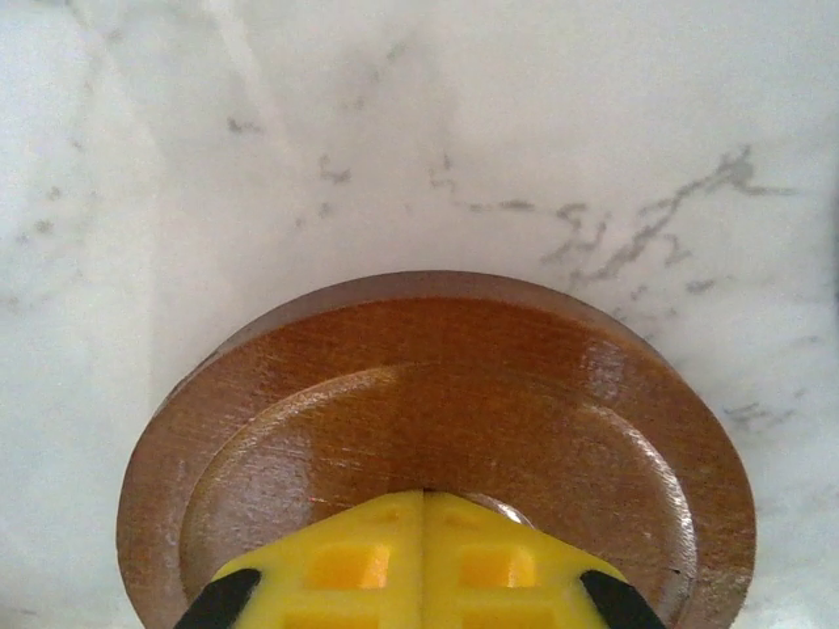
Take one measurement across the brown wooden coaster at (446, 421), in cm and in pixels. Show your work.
Physical size ≈ 9.4 cm
Edge pixels: (134, 450), (736, 450)
Apparent size = 736 - 134 = 602 px
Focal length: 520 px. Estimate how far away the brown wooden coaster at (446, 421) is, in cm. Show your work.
Depth = focal length * physical size / apparent size = 520 * 9.4 / 602 = 8.1 cm
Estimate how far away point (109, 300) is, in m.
0.082
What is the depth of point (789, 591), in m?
0.105
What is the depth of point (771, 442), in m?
0.091
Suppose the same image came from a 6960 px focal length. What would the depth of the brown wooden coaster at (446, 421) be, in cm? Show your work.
Depth = focal length * physical size / apparent size = 6960 * 9.4 / 602 = 108.7 cm
